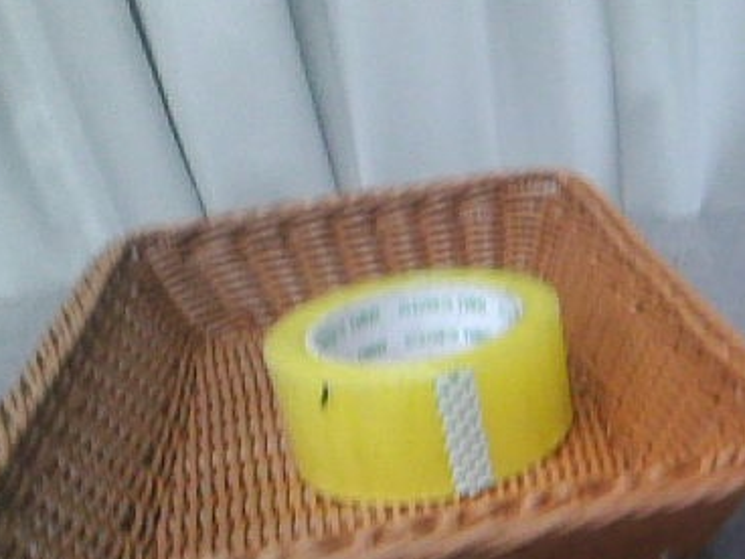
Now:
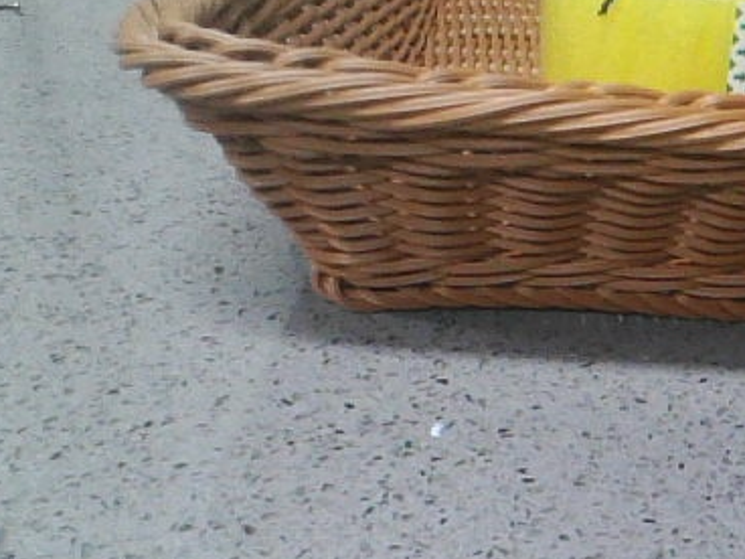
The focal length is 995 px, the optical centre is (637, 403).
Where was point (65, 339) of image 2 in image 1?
out of view
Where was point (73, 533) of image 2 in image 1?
out of view
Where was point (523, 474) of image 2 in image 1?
out of view
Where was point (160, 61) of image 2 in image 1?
out of view
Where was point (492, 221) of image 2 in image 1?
out of view
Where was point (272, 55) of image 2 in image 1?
out of view
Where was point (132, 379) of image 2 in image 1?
out of view
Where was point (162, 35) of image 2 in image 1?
out of view
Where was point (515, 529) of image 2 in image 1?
out of view
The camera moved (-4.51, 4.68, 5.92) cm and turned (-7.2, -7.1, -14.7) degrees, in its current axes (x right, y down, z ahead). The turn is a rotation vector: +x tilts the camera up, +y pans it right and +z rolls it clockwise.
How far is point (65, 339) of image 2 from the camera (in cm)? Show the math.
In image 1: out of view, so can't triangulate
Estimated depth: about 23.0 cm
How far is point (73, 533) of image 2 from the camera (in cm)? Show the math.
In image 1: out of view, so can't triangulate
Estimated depth: about 18.1 cm
